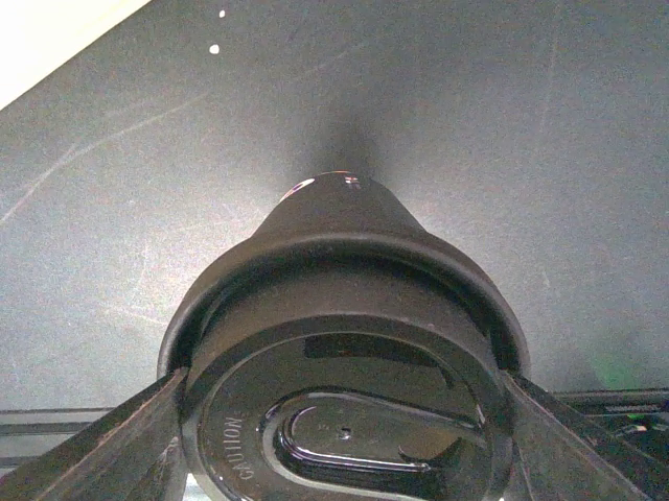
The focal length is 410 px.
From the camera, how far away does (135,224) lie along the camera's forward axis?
0.245 metres

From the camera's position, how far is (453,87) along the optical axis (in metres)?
0.217

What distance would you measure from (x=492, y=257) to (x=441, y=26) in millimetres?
131

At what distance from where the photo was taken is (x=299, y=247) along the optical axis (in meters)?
0.083

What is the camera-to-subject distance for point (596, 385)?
272 mm

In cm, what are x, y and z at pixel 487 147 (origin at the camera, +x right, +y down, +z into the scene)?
(8.7, -5.8, 22.6)

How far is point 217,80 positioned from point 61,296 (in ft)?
0.563

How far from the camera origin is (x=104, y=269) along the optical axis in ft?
0.836

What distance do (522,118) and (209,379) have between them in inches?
8.39

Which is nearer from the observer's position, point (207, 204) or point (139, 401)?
point (139, 401)

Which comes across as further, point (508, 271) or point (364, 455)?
point (508, 271)

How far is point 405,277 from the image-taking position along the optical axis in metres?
0.086

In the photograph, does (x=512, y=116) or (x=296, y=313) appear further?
(x=512, y=116)

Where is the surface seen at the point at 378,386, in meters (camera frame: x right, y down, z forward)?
(0.010, 0.029, 0.086)

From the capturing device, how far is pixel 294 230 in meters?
0.085

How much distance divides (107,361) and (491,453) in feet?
0.875

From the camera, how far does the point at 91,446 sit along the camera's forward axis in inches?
2.47

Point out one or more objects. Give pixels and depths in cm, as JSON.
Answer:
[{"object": "takeout coffee", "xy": [340, 346], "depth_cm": 8.2}]
